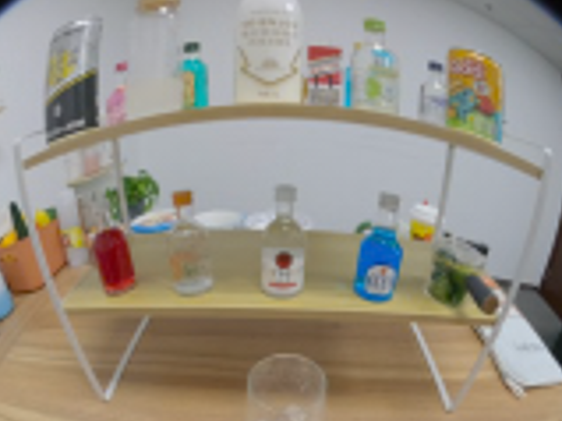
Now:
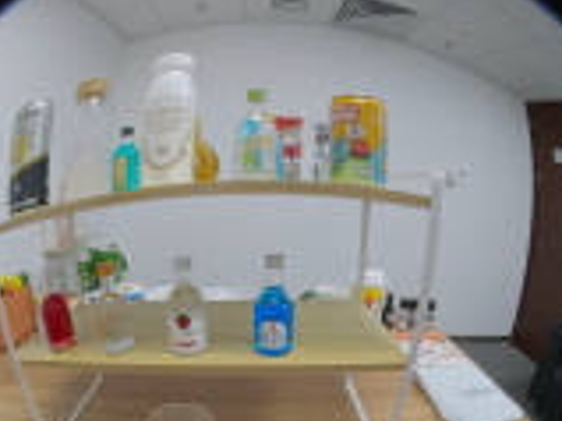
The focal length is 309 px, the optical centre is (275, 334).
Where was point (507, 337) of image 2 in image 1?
[535, 288]
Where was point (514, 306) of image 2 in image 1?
[545, 258]
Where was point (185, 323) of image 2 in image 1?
[286, 262]
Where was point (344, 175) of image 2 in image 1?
[467, 126]
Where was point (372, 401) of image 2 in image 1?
[437, 345]
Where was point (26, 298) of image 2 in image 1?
[55, 234]
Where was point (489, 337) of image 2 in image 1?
[519, 285]
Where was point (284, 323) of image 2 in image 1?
[393, 268]
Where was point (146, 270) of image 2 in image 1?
hidden
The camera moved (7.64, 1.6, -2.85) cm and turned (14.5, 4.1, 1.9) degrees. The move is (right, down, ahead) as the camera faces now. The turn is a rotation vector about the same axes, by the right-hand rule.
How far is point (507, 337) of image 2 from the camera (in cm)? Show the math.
Match in image 1: (535, 288)
Lens distortion: too large to triangulate
Estimated depth: about 244.7 cm
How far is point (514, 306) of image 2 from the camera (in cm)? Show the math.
Match in image 1: (545, 258)
Lens distortion: too large to triangulate
Estimated depth: about 230.4 cm
